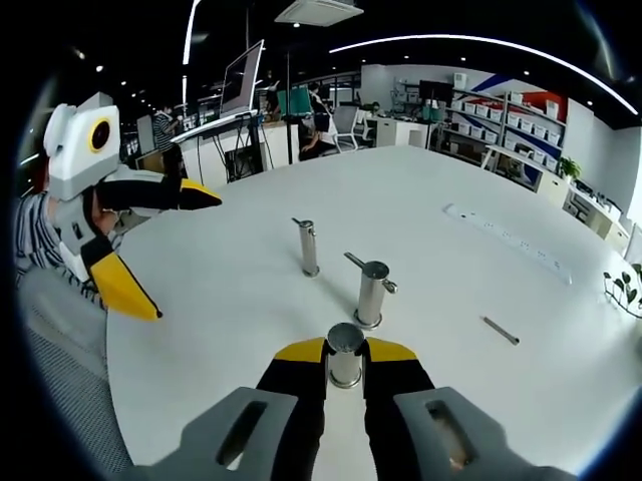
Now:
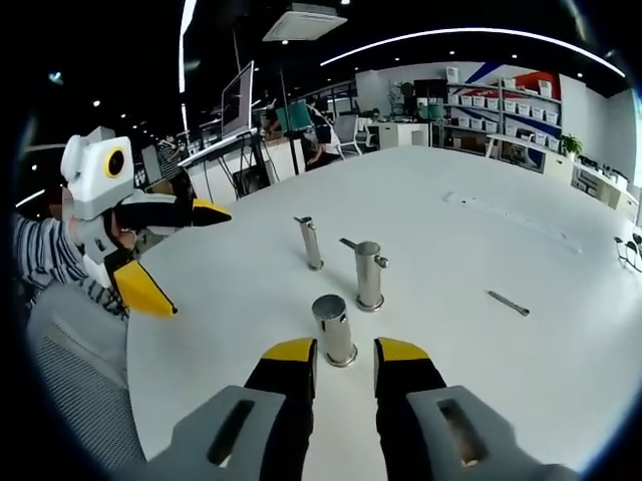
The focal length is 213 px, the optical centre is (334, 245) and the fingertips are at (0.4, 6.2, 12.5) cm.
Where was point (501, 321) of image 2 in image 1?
[492, 349]
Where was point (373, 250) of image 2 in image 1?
[383, 273]
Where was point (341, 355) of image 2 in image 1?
[346, 377]
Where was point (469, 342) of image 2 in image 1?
[462, 367]
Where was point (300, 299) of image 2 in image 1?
[293, 307]
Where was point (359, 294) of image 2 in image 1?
[358, 310]
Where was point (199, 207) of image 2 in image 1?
[187, 189]
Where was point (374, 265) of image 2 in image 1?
[380, 287]
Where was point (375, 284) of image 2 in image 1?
[377, 304]
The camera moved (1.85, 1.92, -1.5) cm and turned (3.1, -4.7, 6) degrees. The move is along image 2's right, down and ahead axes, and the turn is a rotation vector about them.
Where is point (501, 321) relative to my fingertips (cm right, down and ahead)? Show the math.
In image 1: (492, 349)
Lens distortion: too large to triangulate
Depth ≈ 14.0 cm
Right of the camera ≈ 15.2 cm
Down from the camera ≈ 6.9 cm
Offset = (right, down, depth) - fingertips = (15.2, 6.9, 14.0) - (0.4, 6.2, 12.5) = (14.8, 0.7, 1.5) cm
If I closed now, would that point be between the fingertips? no
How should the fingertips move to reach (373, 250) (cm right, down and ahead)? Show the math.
In image 1: (383, 273)
Lens distortion: small
Corrected for the turn = (383, 273) rotated by (-3.1, 4.7, -6) degrees = (406, 279)
Shift in x = 406 - 373 = 33 px
Pixels from centre = 406 - 334 = 72 px
Depth = (focal length · move right - pixels from centre · move ahead) / shift = (213 · 1.85 - 72 · (-1.5)) / 33 = (394.05 - (-108)) / 33 = 502.05 / 33 = 15.2 cm
Right of the camera = (x - centre x) · depth / focal length = (373 - 334) · 15.2 / 213 = 2.8 cm
Down from the camera = (y - centre y) · depth / focal length = (250 - 245) · 15.2 / 213 = 0.4 cm
Offset = (right, down, depth) - fingertips = (2.8, 0.4, 15.2) - (0.4, 6.2, 12.5) = (2.4, -5.8, 2.7) cm
If I closed now, would that point be between the fingertips? no
